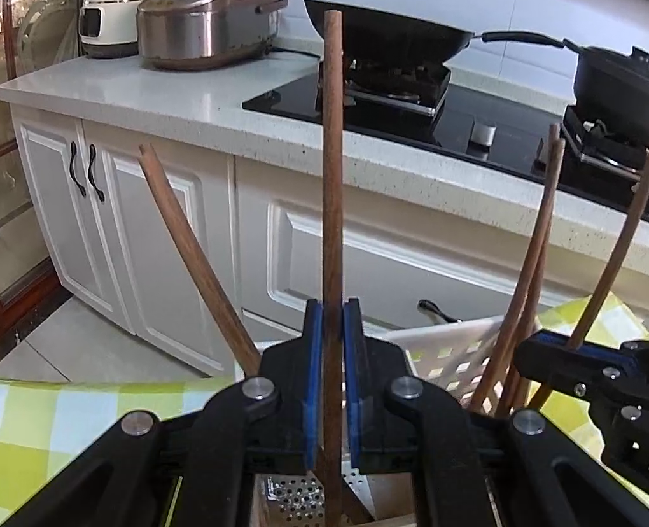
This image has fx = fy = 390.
Operator: For this image, determine the depth of the white counter at (157, 97). No need to be exact. Don't use digits.
Robot: Twenty-three inches
Operator: Nearer to camera: the black pot at (628, 90), or the upright brown wooden chopstick at (333, 179)?
Robot: The upright brown wooden chopstick
Operator: Work out how far the white perforated utensil basket at (450, 358) is from the camera's viewpoint. No need to be exact. Don't use digits.
Robot: Seven inches
Operator: Please report the distance between the lens and the rice cooker at (208, 20). No need to be exact. Don't use digits.
Robot: Twenty-five inches
